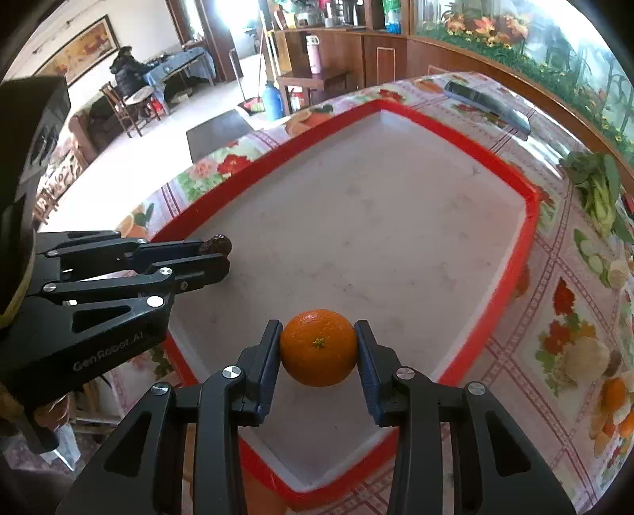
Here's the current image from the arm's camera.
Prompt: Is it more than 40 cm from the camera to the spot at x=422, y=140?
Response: no

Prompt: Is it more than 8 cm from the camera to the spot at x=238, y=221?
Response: yes

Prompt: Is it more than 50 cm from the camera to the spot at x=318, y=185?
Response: no

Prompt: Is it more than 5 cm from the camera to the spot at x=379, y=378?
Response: yes

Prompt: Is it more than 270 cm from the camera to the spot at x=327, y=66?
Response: no

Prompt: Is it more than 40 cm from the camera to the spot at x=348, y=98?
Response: no

